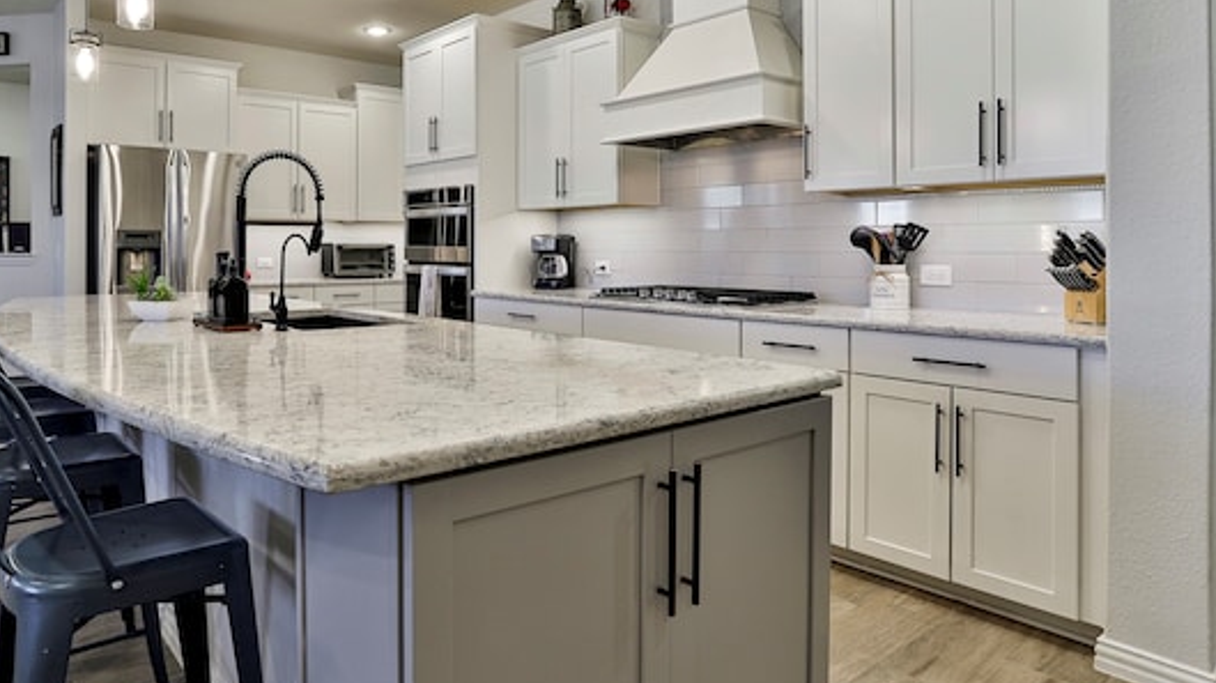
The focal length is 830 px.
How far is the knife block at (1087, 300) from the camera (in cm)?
250.6
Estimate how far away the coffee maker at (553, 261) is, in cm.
469.5
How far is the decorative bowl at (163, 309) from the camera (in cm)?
266.0
